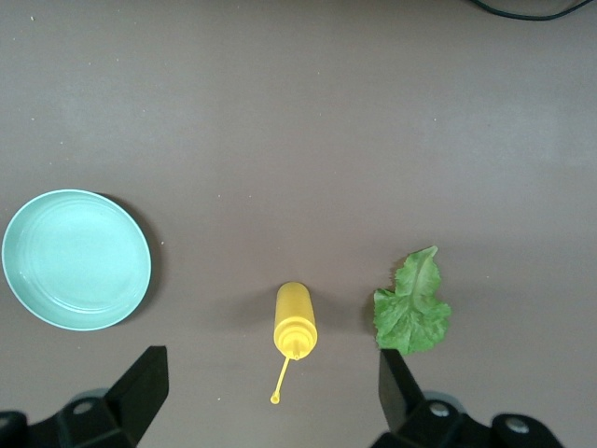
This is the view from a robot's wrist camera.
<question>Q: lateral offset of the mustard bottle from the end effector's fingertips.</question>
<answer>My estimate is 8 mm to the right.</answer>
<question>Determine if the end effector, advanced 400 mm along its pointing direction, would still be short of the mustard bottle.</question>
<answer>Nope</answer>
